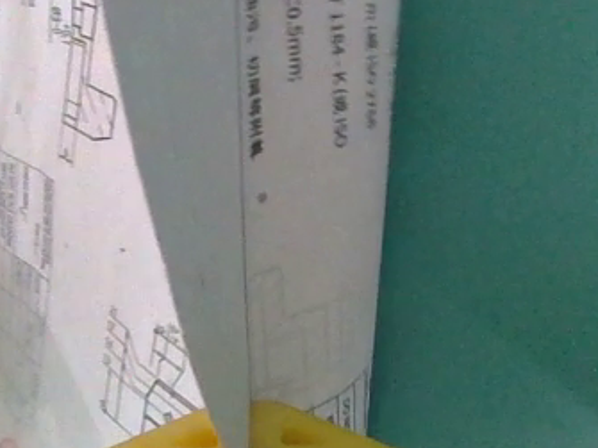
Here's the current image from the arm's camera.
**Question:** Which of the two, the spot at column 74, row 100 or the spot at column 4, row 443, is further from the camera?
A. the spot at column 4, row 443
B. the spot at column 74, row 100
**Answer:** A

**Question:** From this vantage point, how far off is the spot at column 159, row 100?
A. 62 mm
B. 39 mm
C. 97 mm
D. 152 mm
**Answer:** A

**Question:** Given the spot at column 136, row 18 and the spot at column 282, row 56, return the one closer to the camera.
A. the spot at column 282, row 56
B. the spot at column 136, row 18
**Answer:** B

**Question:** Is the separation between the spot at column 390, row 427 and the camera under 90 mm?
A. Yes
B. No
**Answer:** B

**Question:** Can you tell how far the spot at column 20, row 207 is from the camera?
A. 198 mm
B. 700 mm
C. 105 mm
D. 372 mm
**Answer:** A

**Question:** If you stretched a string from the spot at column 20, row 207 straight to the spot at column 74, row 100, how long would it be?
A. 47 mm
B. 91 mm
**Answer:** A

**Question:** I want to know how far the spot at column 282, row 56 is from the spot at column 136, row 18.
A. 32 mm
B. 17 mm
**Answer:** A

